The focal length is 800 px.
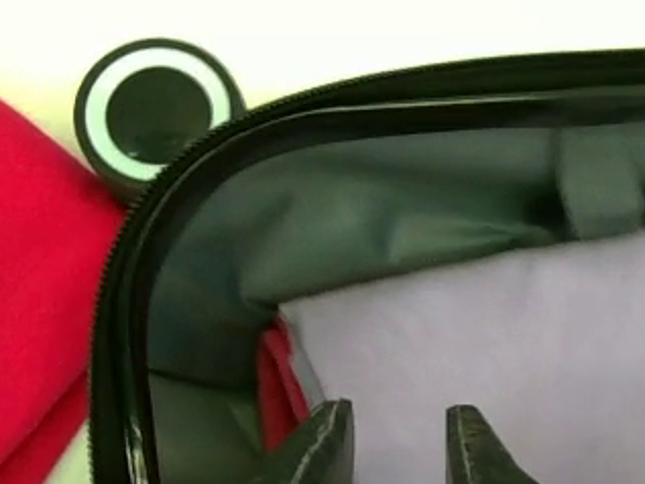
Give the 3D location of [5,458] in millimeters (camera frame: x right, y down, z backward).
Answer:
(-101, 70, -264)

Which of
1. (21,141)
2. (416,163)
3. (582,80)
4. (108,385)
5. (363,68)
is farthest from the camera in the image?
(363,68)

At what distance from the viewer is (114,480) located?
16.8cm

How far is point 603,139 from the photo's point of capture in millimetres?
239

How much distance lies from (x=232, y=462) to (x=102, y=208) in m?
0.109

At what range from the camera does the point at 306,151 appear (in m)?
0.224

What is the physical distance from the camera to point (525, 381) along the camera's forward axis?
0.221m

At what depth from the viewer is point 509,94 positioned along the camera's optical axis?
0.207 metres

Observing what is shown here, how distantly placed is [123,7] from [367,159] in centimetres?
14.7

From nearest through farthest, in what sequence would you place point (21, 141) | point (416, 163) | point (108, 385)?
point (108, 385)
point (416, 163)
point (21, 141)

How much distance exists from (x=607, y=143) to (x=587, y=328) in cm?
5.7

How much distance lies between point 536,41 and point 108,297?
0.240 meters

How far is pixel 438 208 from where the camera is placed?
257 mm

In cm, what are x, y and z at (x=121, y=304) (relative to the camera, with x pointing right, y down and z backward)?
(-4.4, 1.4, -18.3)

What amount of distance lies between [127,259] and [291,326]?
0.054 meters

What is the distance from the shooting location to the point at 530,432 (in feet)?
0.709

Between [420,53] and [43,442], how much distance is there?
209 mm

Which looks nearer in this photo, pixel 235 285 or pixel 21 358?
pixel 235 285

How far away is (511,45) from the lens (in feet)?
1.141

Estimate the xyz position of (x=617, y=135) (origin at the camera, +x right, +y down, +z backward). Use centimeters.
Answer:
(9.0, -3.3, -23.8)

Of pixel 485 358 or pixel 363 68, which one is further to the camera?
pixel 363 68

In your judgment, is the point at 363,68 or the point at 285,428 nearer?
the point at 285,428

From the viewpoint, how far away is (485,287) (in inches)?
9.14
